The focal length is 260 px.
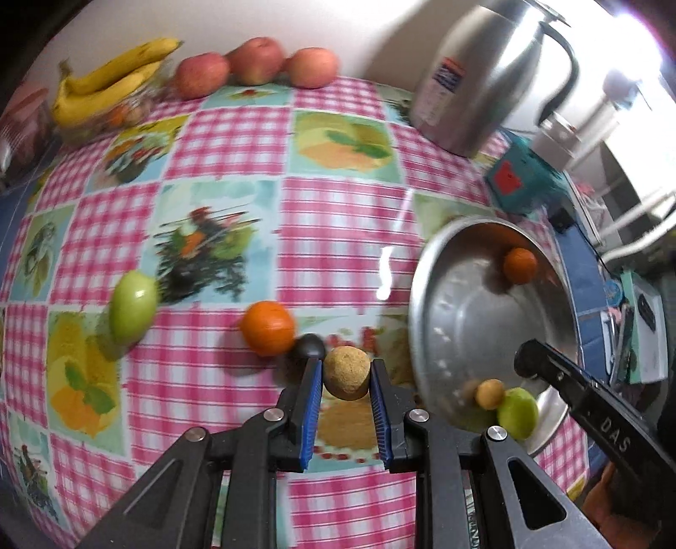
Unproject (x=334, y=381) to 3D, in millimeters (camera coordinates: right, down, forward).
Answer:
(-4, 38, 111)

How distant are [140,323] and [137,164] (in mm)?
190

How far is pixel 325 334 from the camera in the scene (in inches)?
7.27

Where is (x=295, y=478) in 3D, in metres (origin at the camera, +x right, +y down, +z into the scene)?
(-0.033, 0.127, 0.148)

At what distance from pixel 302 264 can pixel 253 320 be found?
0.218 ft

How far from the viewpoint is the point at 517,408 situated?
0.169 meters

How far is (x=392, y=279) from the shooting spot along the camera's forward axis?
0.209 meters

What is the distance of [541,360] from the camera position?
120 mm

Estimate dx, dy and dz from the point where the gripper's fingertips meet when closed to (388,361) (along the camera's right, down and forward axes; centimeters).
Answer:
(3.4, 1.3, 5.8)

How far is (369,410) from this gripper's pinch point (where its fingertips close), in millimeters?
68

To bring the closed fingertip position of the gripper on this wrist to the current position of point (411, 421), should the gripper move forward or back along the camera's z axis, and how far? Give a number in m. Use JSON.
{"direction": "back", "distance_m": 0.059}

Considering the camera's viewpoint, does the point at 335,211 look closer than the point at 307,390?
No

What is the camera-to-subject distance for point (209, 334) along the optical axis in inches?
6.55

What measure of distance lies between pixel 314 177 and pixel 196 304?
15.3 centimetres

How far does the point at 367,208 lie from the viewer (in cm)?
22.5

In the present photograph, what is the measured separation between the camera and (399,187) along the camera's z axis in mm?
241

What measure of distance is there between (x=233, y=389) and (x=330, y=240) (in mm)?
135

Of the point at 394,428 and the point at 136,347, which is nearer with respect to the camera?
the point at 394,428

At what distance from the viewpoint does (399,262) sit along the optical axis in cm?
21.5

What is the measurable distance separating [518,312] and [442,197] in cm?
15.0

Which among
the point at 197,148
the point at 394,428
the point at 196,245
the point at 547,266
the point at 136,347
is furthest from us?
the point at 547,266

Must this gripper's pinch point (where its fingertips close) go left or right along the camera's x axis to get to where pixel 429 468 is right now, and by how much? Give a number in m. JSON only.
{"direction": "right", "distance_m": 0.021}

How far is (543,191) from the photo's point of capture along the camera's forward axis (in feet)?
0.722

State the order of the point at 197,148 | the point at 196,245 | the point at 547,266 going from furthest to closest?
the point at 547,266 → the point at 197,148 → the point at 196,245

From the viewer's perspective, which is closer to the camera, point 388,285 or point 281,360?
point 281,360

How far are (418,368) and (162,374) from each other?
180 mm

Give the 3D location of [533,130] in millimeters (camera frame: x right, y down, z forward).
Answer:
(431, -376, 373)
